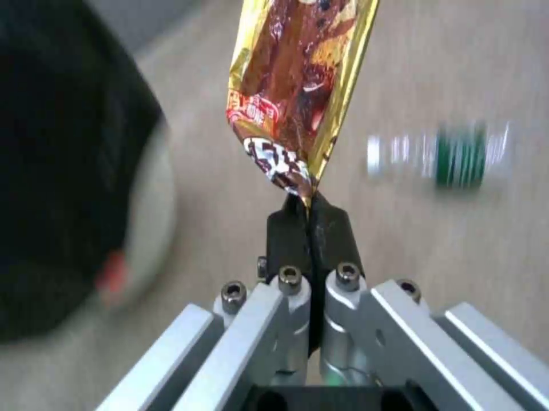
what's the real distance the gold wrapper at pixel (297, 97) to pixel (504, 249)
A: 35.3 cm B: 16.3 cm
A: 35.3 cm
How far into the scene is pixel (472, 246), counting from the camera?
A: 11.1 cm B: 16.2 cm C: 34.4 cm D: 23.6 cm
C: 34.4 cm
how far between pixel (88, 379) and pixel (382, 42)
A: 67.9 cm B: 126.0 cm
A: 67.9 cm
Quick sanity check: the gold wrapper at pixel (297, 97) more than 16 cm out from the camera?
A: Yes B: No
B: No
